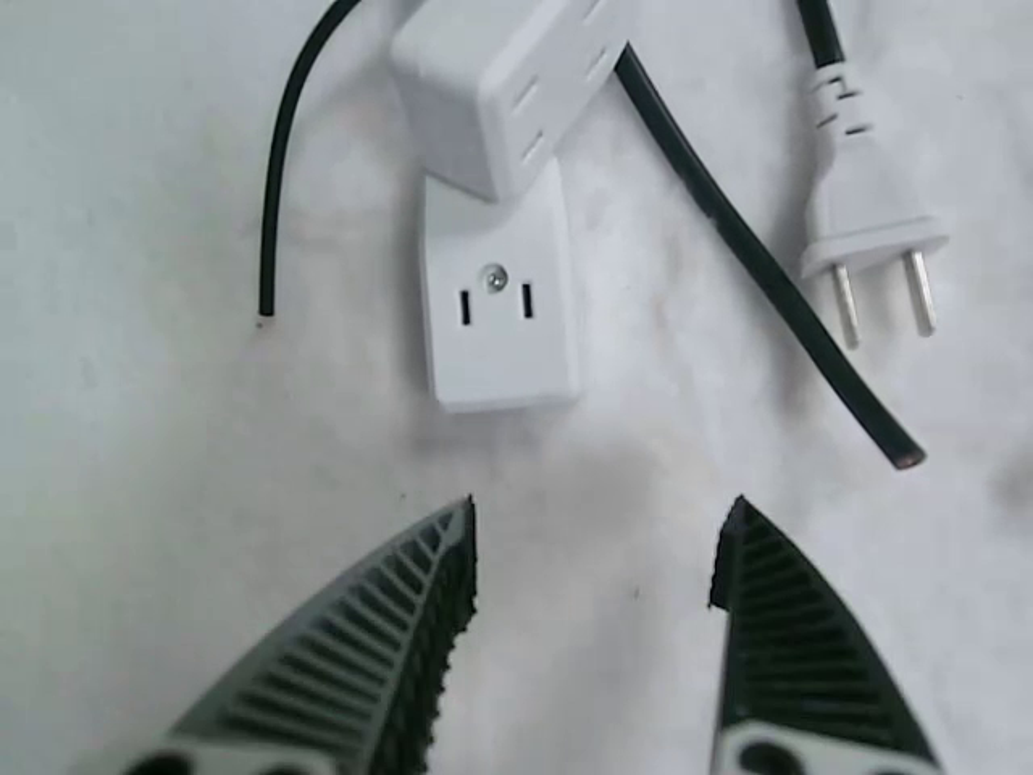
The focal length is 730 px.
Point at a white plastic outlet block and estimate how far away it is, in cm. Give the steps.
Position in the image: (497, 323)
Edges: (490, 206), (506, 407)
Apparent size = √((506 - 490)² + (407 - 206)²) = 202 px
True size ≈ 3.8 cm
Depth = focal length × true size / apparent size = 730 × 3.8 / 202 = 13.7 cm
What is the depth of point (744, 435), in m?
0.143
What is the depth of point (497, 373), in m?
0.136
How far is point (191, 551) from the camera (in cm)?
17.5
